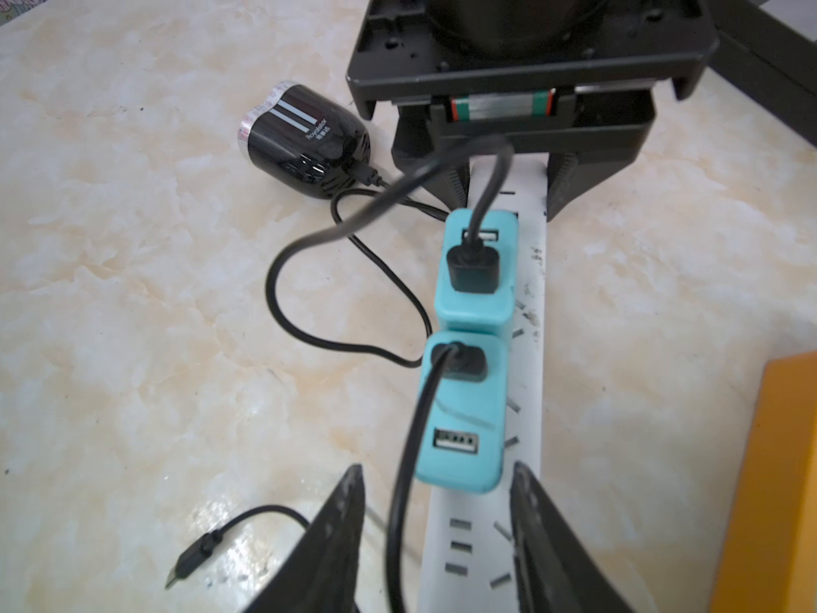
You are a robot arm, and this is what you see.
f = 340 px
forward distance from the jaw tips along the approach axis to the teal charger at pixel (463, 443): 0.4 inches.
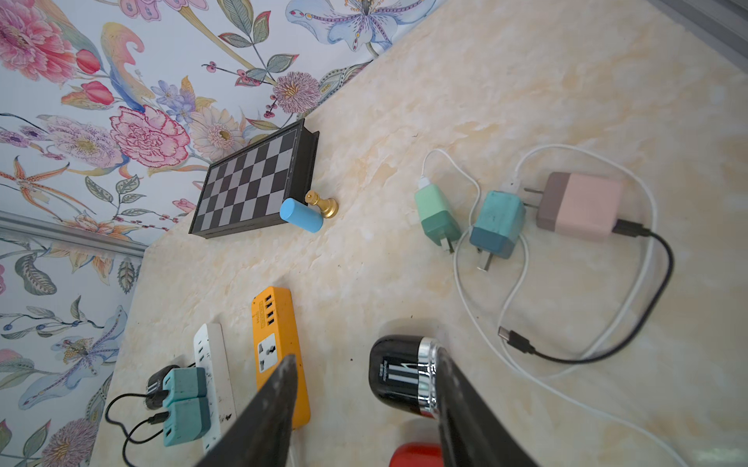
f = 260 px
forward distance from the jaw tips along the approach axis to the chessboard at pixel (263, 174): 15.1 inches.
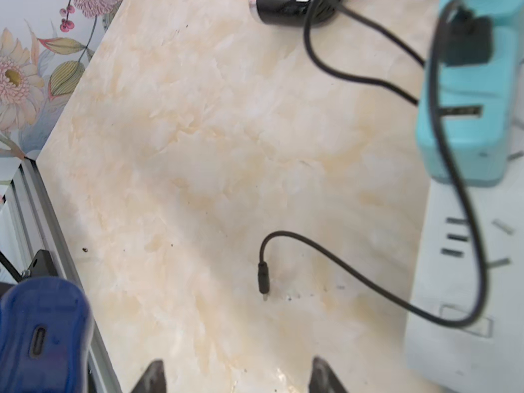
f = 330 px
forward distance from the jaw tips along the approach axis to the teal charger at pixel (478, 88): 2.1 inches.
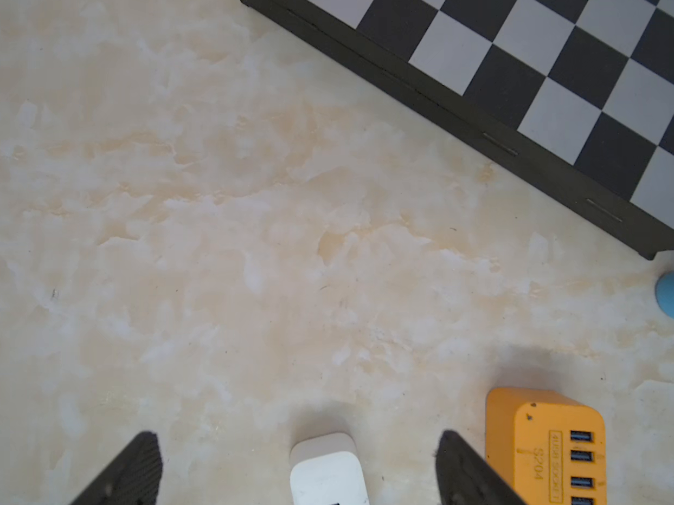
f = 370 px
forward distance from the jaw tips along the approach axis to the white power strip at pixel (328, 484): 2.3 inches.
